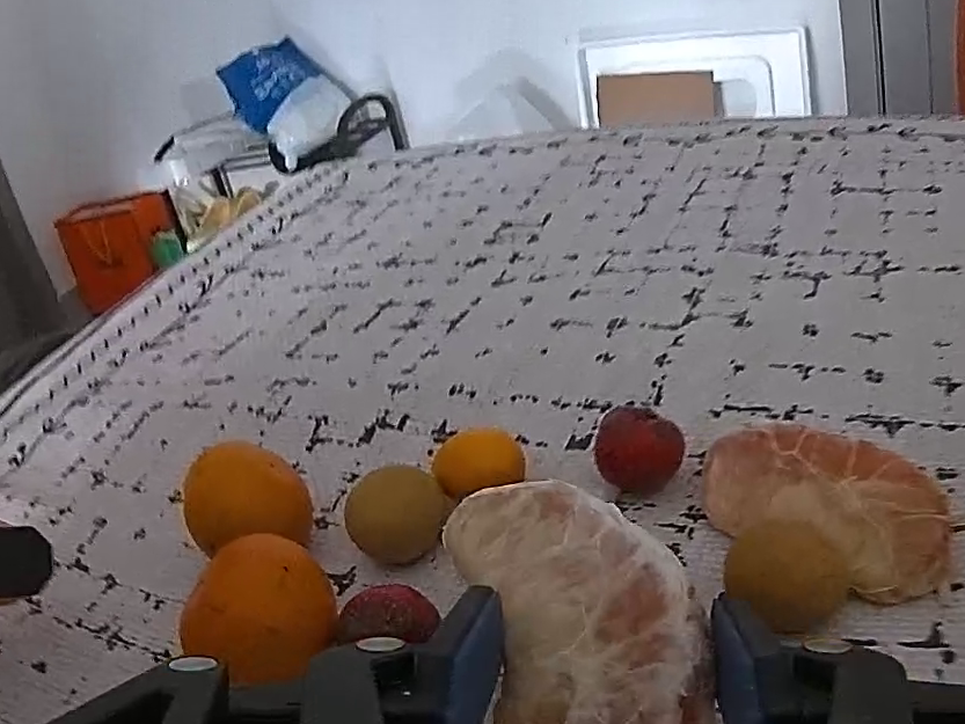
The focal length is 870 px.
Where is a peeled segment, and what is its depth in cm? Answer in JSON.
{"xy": [885, 516], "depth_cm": 19.3}
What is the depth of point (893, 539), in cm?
19.1
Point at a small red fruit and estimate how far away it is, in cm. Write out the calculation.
Location: (634, 447)
Opposite edges: (599, 426), (674, 474)
Apparent size = √((674 − 599)² + (474 − 426)²) = 89 px
True size ≈ 2.4 cm
Depth = focal length × true size ÷ apparent size = 870 × 2.4 ÷ 89 = 23.5 cm
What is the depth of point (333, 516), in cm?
25.3
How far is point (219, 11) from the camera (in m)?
1.88
